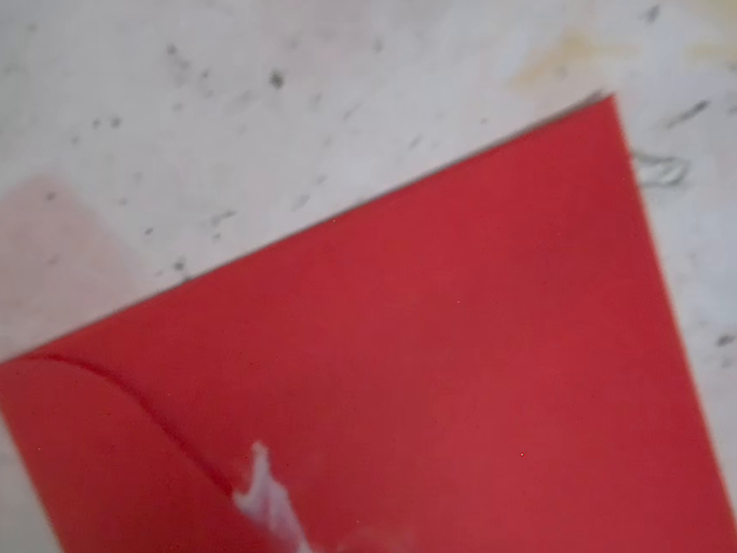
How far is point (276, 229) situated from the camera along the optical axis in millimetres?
93

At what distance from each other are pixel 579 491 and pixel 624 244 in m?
0.040

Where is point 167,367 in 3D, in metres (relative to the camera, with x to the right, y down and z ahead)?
(-0.033, 0.014, 0.088)

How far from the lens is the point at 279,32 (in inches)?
3.59

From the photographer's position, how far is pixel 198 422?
0.295ft

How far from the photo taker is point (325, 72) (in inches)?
3.69

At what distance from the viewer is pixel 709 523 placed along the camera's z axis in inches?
4.70

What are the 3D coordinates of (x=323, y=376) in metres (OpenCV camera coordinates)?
(-0.008, 0.016, 0.096)

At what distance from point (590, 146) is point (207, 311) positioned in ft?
0.223

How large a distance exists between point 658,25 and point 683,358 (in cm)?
5.2

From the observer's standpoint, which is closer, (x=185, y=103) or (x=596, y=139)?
(x=185, y=103)

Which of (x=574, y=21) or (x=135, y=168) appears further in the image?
(x=574, y=21)

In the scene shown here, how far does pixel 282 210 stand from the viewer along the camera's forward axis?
9.3cm

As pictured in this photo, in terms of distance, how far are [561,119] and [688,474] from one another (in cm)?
6.3

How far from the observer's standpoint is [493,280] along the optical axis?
0.104 meters

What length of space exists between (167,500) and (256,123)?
0.059 meters

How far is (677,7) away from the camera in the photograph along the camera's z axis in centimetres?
11.1

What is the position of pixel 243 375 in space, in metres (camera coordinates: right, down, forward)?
(-0.021, 0.015, 0.092)

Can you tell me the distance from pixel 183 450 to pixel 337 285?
0.118ft

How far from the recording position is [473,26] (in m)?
0.101

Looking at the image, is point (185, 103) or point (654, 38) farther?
point (654, 38)
